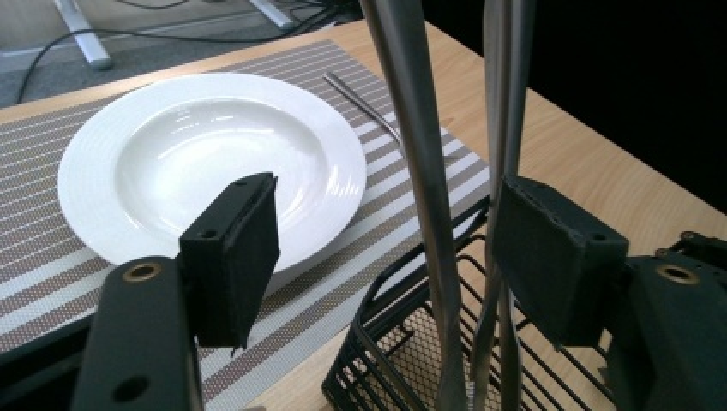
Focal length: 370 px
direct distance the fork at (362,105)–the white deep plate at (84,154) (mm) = 248
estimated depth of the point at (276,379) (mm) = 219
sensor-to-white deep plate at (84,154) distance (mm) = 256
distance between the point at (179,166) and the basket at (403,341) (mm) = 217
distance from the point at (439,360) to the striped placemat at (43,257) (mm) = 268
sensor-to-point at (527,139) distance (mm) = 416
